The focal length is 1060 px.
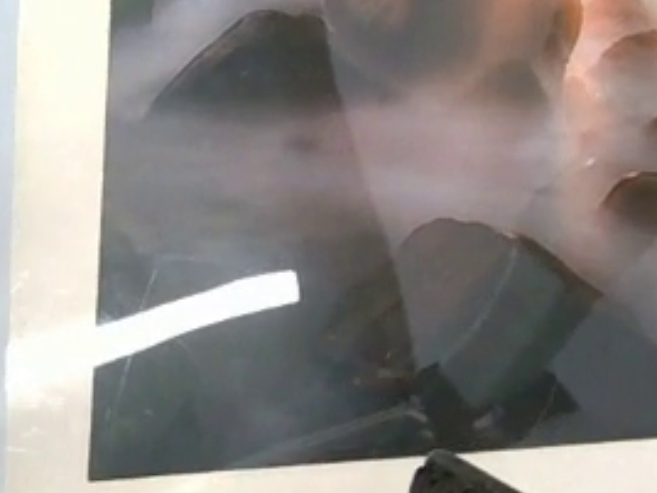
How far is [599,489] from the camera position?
335 mm

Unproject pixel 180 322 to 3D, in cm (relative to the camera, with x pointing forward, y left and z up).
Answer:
(25.3, 3.6, -1.8)

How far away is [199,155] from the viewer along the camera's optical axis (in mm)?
250

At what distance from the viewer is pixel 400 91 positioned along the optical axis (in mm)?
277

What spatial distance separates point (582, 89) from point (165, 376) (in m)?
0.14

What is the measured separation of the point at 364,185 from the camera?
0.902 ft

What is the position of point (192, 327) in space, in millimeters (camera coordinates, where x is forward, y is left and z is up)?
(255, 33, -20)

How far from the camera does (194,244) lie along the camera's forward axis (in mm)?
253

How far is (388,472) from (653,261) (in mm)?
102

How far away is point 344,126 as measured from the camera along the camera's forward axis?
0.27 m

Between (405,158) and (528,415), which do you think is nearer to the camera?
(405,158)

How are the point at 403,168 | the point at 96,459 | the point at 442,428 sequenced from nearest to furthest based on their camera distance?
1. the point at 96,459
2. the point at 403,168
3. the point at 442,428

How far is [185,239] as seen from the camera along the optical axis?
251mm

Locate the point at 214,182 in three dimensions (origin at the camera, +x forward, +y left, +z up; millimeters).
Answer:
(253, 28, 15)

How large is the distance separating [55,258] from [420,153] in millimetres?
100

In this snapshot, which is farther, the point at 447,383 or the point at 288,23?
the point at 447,383

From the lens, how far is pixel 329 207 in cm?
27.1

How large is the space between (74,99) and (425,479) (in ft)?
0.42

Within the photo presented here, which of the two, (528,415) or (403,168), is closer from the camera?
(403,168)

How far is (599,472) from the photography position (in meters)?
0.33

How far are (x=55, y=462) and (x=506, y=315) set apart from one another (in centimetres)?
13.3

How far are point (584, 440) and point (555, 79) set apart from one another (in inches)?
4.18

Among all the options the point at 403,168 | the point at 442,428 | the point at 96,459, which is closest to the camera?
the point at 96,459
